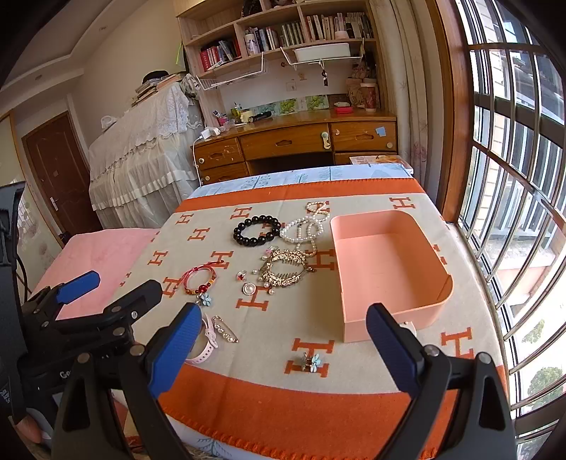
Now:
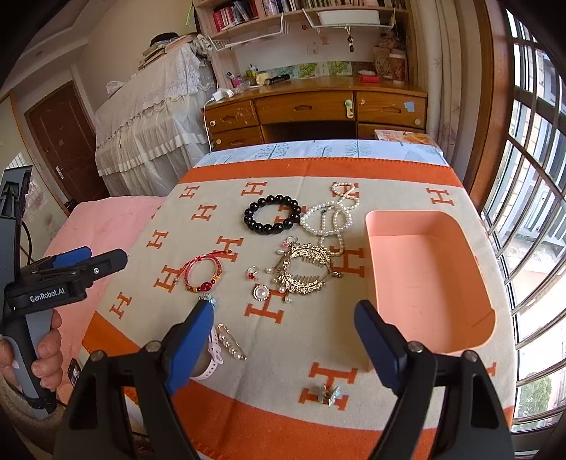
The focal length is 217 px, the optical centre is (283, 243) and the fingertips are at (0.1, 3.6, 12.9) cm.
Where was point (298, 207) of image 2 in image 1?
[278, 223]
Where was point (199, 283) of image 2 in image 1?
[197, 286]
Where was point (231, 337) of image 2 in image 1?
[225, 325]
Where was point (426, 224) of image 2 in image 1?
[385, 223]
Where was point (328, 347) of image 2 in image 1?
[307, 325]
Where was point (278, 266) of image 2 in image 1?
[262, 268]
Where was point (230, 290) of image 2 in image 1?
[223, 290]
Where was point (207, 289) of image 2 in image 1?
[204, 291]
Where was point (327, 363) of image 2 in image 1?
[307, 338]
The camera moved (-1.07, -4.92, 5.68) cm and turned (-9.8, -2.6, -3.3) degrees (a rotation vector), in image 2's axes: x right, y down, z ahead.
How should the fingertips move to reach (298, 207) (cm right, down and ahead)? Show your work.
In image 1: (278, 223)
Lens distortion: small
With the camera's turn undone = (278, 223) rotated by (9.8, 2.6, 3.3) degrees = (290, 185)
Shift in y = 185 − 207 = -22 px
Pixels from centre = 185 − 243 = -58 px
Depth = (focal length × move down − pixels from centre × move ahead) / shift = (217 × (-4.92) − (-58) × 5.68) / (-22) = (-1067.64 − (-329.44)) / (-22) = -738.2 / (-22) = 33.6 cm
Right of the camera ≈ 2.3 cm
Down from the camera ≈ -5.8 cm
Offset = (right, down, depth) − fingertips = (2.3, -5.8, 33.6) − (0.1, 3.6, 12.9) = (2.2, -9.4, 20.7) cm
Would closing now pinch that exact spot? no
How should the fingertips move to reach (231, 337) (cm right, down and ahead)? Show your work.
In image 1: (225, 325)
Lens distortion: small
With the camera's turn undone = (225, 325) rotated by (9.8, 2.6, 3.3) degrees = (235, 281)
Shift in y = 281 − 337 = -56 px
Pixels from centre = 281 − 243 = 38 px
Depth = (focal length × move down − pixels from centre × move ahead) / shift = (217 × (-4.92) − 38 × 5.68) / (-56) = (-1067.64 − 215.84) / (-56) = -1283.48 / (-56) = 22.9 cm
Right of the camera ≈ -6.0 cm
Down from the camera ≈ 10.9 cm
Offset = (right, down, depth) − fingertips = (-6.0, 10.9, 22.9) − (0.1, 3.6, 12.9) = (-6.1, 7.3, 10.0) cm
Would closing now pinch that exact spot? no
